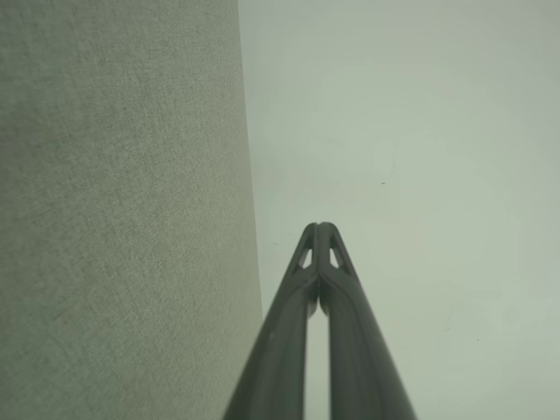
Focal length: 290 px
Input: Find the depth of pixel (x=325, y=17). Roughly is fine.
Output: around 46 cm
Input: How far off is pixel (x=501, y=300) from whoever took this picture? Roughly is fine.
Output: around 62 cm
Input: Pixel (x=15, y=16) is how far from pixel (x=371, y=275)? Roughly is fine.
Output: around 70 cm
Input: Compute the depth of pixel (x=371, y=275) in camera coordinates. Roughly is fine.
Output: around 69 cm
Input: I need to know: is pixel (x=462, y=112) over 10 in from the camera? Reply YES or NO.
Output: YES
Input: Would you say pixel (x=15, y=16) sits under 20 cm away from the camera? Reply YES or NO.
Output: YES
